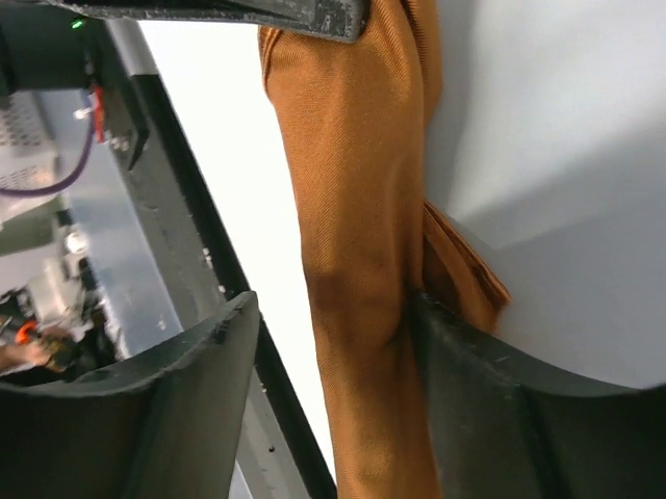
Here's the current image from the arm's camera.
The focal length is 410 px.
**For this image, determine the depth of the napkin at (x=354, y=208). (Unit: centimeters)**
13.1cm

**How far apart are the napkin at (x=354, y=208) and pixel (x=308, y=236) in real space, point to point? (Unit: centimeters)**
1.9cm

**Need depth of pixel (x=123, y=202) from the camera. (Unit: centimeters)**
43.3cm

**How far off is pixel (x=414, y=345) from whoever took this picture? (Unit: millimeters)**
137mm

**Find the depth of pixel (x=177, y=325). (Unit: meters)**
0.398m

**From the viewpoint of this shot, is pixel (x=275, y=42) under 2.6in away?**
no

